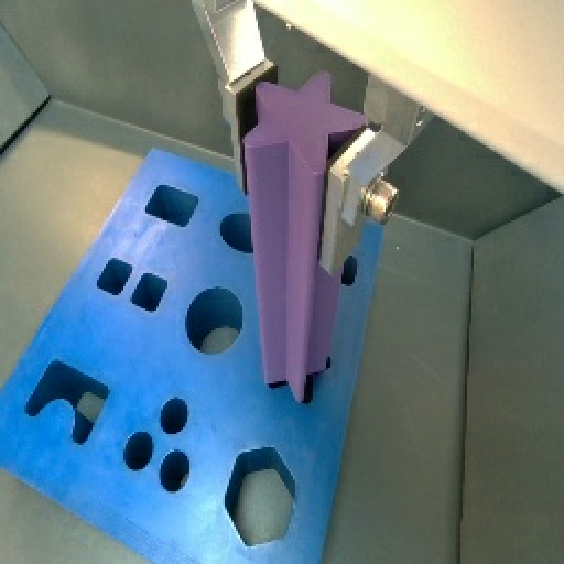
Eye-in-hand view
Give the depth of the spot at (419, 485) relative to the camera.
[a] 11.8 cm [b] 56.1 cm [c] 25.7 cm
c

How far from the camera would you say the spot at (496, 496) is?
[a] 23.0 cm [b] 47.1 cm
a

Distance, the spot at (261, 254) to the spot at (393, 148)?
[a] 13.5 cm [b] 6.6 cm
b

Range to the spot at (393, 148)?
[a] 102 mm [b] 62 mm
a

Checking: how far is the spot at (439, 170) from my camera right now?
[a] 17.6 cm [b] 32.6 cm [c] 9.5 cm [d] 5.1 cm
b

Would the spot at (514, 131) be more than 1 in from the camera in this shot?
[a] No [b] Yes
b

